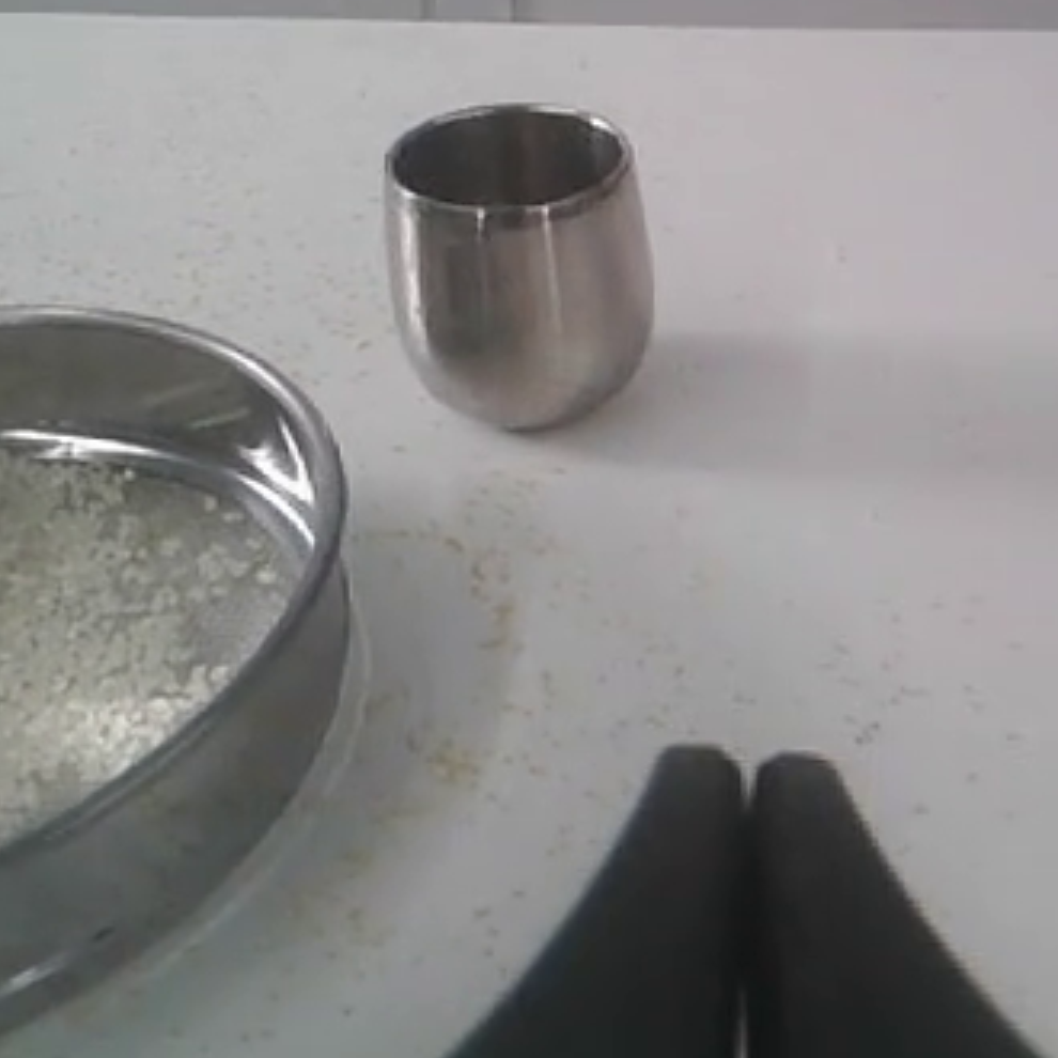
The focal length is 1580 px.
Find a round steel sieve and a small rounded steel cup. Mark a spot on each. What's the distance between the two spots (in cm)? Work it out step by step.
Round steel sieve: pixel (1, 671), depth ~ 37.9 cm
Small rounded steel cup: pixel (520, 254), depth ~ 41.2 cm
Gap across the image ~ 15.7 cm
Depth gap = 41.2 - 37.9 = 3.3 cm
Total distance = sqrt(gap across the image**2 + depth gap**2) = sqrt(15.7**2 + 3.3**2) = 16.0 cm
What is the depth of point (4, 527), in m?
0.418
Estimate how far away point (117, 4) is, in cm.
108.7
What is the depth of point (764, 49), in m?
0.681
